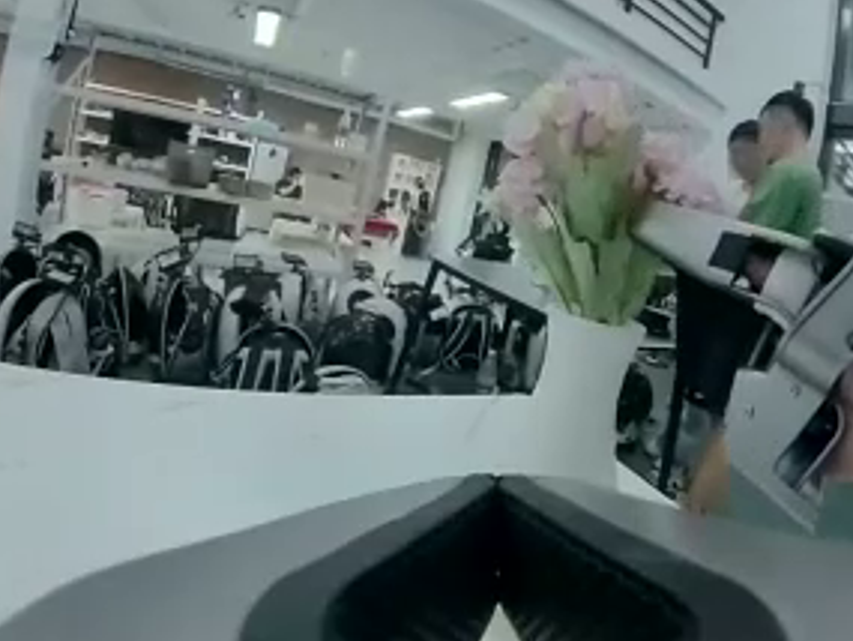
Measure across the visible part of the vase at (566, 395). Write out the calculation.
Physical size: about 4.9 cm
Opposite edges: (535, 389), (614, 404)
Size in the image = sqrt((614 - 535)^2 + (404 - 389)^2) = 80 px
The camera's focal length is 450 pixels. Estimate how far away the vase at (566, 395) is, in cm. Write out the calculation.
Distance = focal length * physical size / size in the image = 450 * 4.9 / 80 = 27.6 cm
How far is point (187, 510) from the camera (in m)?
0.28
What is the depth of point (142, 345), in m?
1.60
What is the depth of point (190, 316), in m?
1.59
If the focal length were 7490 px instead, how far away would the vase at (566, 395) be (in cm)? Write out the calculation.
Distance = focal length * physical size / size in the image = 7490 * 4.9 / 80 = 458.8 cm
